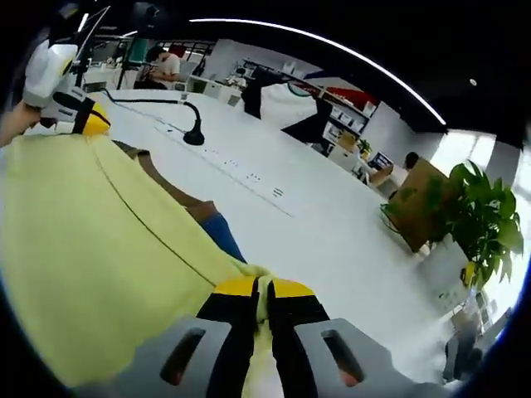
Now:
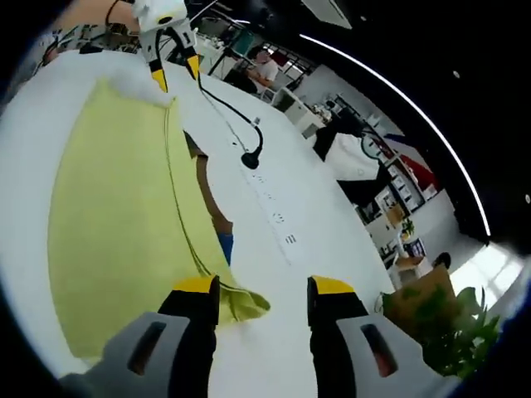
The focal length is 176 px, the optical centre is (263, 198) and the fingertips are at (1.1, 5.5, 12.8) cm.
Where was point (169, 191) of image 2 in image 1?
[124, 209]
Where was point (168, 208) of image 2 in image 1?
[130, 224]
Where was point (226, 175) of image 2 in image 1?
[176, 160]
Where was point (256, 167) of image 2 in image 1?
[203, 141]
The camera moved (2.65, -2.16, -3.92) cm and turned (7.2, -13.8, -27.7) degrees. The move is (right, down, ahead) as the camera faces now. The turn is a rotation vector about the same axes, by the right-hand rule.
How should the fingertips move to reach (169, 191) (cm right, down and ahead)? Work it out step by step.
In image 1: (124, 209)
Lens distortion: too large to triangulate
Estimated depth ≈ 18.2 cm
Right of the camera ≈ -10.8 cm
Down from the camera ≈ -0.8 cm
Offset = (right, down, depth) - fingertips = (-10.8, -0.8, 18.2) - (1.1, 5.5, 12.8) = (-11.9, -6.3, 5.4) cm
Between the fingers? no
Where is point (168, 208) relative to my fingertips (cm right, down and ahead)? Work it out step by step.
In image 1: (130, 224)
Lens distortion: too large to triangulate
Estimated depth ≈ 16.9 cm
Right of the camera ≈ -10.2 cm
Down from the camera ≈ 1.1 cm
Offset = (right, down, depth) - fingertips = (-10.2, 1.1, 16.9) - (1.1, 5.5, 12.8) = (-11.3, -4.4, 4.1) cm
Between the fingers? no
